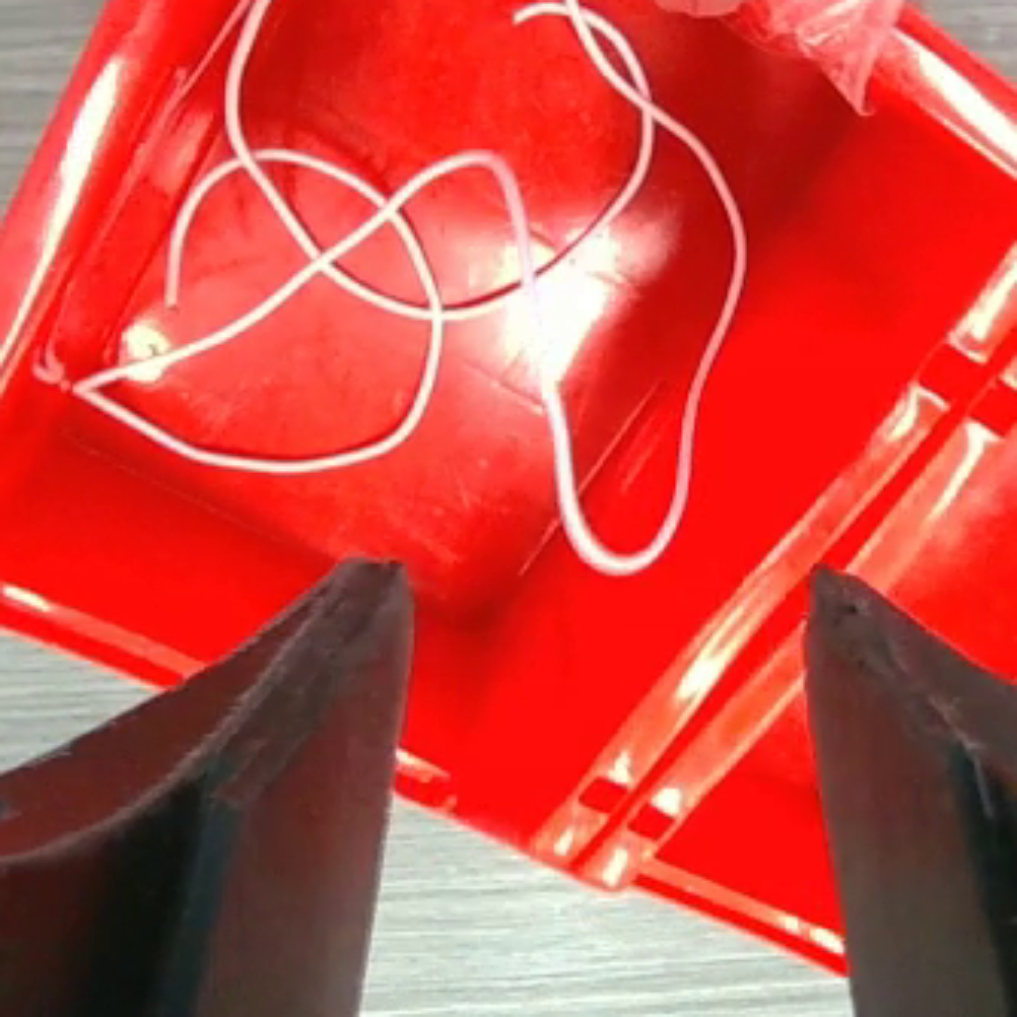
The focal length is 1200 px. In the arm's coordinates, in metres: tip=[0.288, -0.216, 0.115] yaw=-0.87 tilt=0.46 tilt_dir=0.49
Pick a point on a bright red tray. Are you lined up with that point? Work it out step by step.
Bright red tray: pixel (1009, 397)
Spot straight below the gripper: (555, 331)
Offset right in the image ≈ 0.060 m
Offset up in the image ≈ 0.015 m (measured parallel to the ground, though from here the point appears below the landing spot)
Image right, in the arm's axes = (cos(yaw), sin(yaw)) = (cos(-0.87), sin(-0.87)) = (0.645, -0.764)
Image up, in the arm's axes = (-sin(yaw), cos(yaw)) = (0.764, 0.645)
Move = offset right × image right + offset up × image up = 0.060 × (0.645, -0.764) + 0.015 × (0.764, 0.645) = (0.050, -0.036) m
Goal = tip + move = (0.288, -0.216) + (0.050, -0.036) = (0.338, -0.252) m
Distance to move = √(0.050² + (-0.036)²) = 0.062 m
Lined up (within 0.02 m)? 0.062 ≥ 0.02, so no
